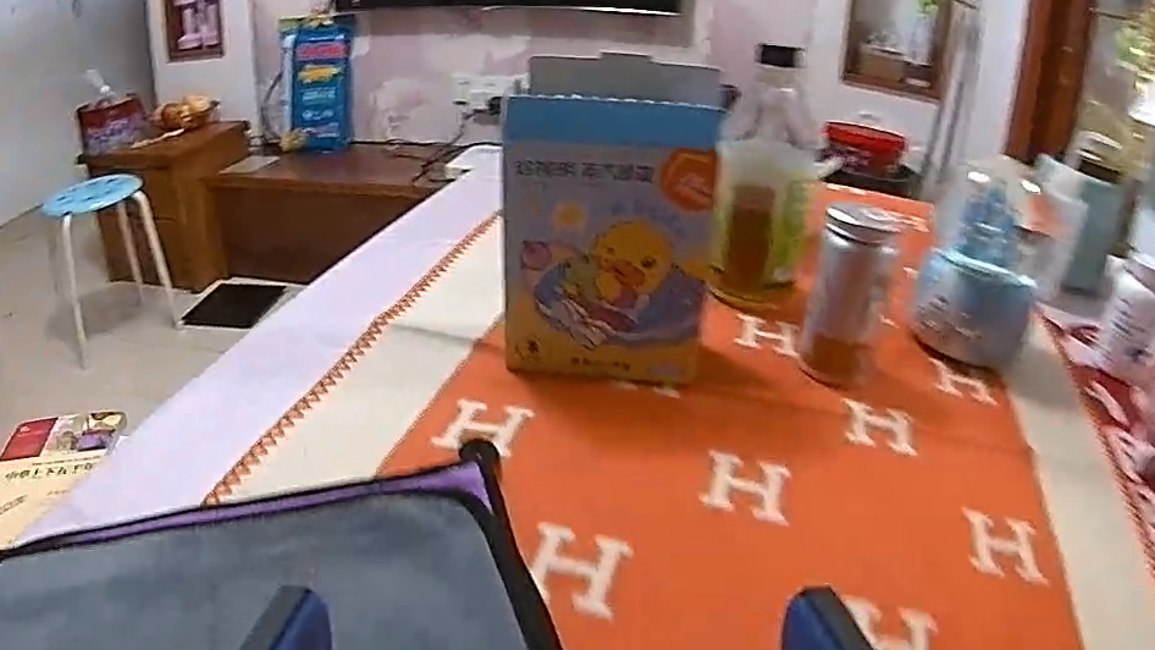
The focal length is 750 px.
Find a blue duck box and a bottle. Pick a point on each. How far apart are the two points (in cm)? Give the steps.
Blue duck box: pixel (606, 257), depth ≈ 42.9 cm
Bottle: pixel (766, 203), depth ≈ 51.6 cm
Gap in the image plane ≈ 13.7 cm
Depth gap = 51.6 − 42.9 = 8.7 cm
Total distance = √(gap in the image plane² + depth gap²) = √(13.7² + 8.7²) = 16.2 cm
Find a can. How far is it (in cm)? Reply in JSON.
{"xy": [844, 288], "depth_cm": 44.4}
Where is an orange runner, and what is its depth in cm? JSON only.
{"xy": [735, 534], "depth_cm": 36.0}
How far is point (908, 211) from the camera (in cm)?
80.1
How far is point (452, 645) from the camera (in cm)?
28.1
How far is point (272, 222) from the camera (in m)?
2.238
